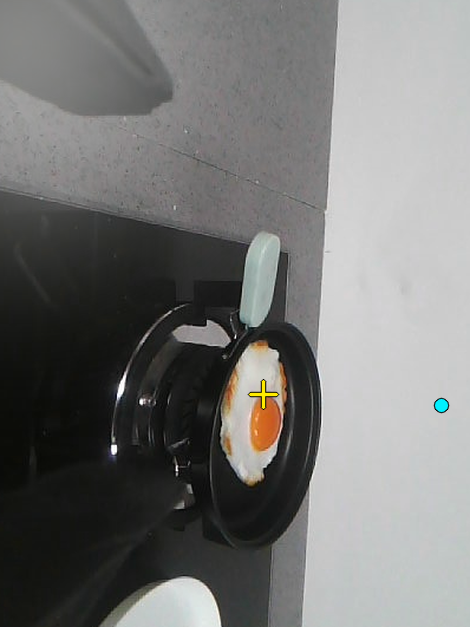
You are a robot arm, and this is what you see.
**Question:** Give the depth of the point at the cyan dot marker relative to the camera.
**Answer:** about 630 millimetres

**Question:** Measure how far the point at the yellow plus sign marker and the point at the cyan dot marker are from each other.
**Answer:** about 280 millimetres

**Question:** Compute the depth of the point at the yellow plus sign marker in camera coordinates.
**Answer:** about 443 millimetres

